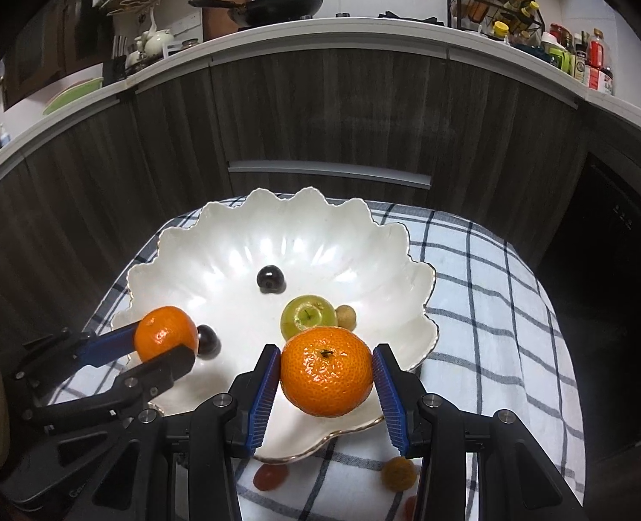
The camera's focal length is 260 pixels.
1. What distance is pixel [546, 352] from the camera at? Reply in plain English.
The distance from the camera to pixel [546, 352] is 19.0 centimeters.
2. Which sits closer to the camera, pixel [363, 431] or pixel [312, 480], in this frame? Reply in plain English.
Pixel [363, 431] and pixel [312, 480] differ in depth, and the closer of them is pixel [312, 480].
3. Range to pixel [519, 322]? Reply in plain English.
In this image, the depth of pixel [519, 322] is roughly 22.6 centimeters.
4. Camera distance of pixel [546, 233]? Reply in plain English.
Pixel [546, 233] sits 54.9 centimeters from the camera.
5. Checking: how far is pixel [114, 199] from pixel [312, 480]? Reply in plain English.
The actual distance between pixel [114, 199] and pixel [312, 480] is close to 97.6 centimeters.
